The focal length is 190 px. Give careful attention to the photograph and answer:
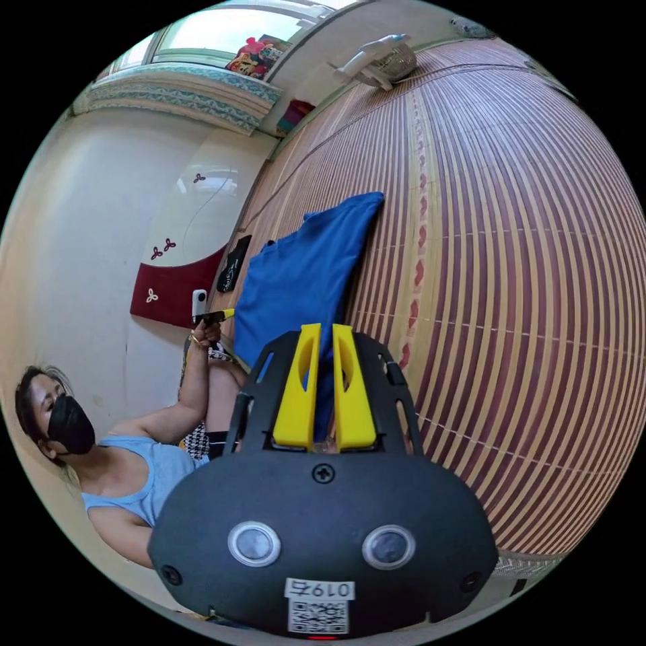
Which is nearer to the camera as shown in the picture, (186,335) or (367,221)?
(367,221)

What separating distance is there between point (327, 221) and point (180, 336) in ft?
5.812

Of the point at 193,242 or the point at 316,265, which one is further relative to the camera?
the point at 193,242

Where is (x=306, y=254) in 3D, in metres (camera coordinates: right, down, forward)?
(-0.036, -0.171, 0.416)

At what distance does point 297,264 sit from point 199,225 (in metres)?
1.645

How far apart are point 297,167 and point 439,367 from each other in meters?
1.034

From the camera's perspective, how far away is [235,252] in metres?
1.303

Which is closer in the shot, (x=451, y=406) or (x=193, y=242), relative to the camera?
(x=451, y=406)

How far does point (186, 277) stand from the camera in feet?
4.591

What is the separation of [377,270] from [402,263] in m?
0.042

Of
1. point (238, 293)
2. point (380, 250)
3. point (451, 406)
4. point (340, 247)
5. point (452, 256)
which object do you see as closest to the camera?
point (451, 406)

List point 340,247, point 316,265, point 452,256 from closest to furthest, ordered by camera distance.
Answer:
point 452,256
point 340,247
point 316,265

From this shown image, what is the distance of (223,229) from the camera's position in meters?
1.506

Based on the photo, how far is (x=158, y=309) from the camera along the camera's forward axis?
4.285ft

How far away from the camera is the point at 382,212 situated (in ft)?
0.884

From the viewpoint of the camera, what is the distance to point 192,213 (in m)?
1.333

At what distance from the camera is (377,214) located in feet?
0.914

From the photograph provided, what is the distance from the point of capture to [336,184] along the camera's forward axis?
403 millimetres

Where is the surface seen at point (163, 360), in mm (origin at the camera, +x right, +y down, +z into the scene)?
(-1514, 310, 1402)

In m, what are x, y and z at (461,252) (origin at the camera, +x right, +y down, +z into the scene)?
(0.152, -0.082, 0.162)

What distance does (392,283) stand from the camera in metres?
0.238

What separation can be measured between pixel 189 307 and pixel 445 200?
1.820m

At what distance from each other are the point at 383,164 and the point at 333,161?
0.877ft
